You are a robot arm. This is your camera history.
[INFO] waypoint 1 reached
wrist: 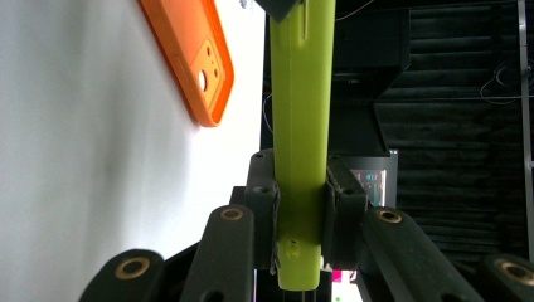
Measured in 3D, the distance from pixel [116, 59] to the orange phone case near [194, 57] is 3.0 inches.
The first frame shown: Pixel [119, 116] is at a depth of 4.9 inches.
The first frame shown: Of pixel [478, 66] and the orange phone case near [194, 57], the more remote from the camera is pixel [478, 66].
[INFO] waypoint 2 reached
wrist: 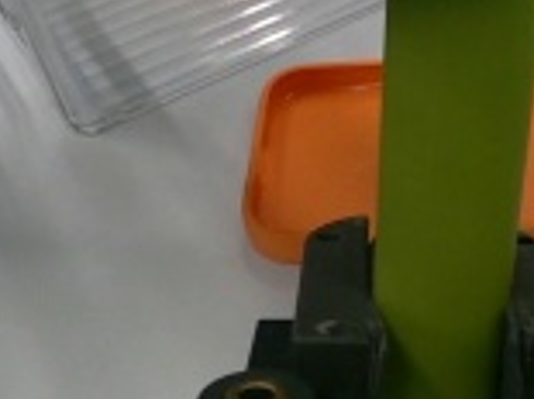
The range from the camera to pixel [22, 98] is 10.7 inches.
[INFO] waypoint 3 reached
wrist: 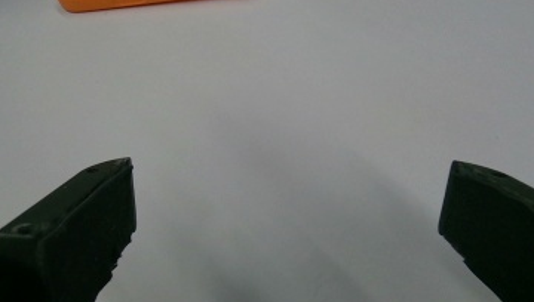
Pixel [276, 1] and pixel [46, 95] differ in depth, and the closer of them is pixel [46, 95].
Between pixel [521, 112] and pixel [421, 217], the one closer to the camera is pixel [421, 217].
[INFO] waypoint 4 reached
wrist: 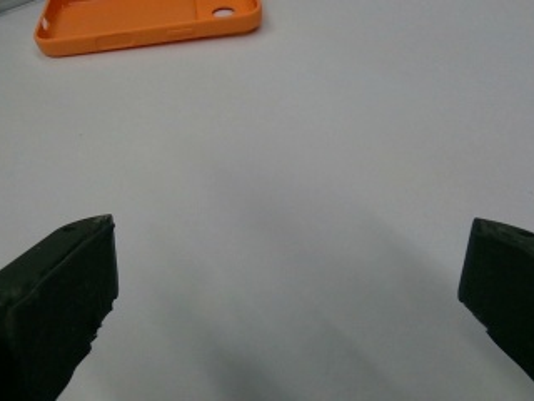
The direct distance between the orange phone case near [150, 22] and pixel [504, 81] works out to 9.2 inches.
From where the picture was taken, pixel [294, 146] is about 7.4 inches away.
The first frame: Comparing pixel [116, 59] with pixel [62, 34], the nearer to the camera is pixel [62, 34].
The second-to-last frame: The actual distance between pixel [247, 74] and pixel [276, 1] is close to 3.3 inches.
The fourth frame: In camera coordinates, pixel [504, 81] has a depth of 8.7 inches.
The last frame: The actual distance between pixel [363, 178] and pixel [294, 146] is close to 1.5 inches.
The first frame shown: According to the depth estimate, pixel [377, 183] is 57.6 inches from the camera.
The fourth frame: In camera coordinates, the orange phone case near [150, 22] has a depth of 10.1 inches.
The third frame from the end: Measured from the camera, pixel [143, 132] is 9.8 inches away.
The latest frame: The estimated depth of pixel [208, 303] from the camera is 5.5 inches.
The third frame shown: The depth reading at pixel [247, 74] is 7.7 inches.
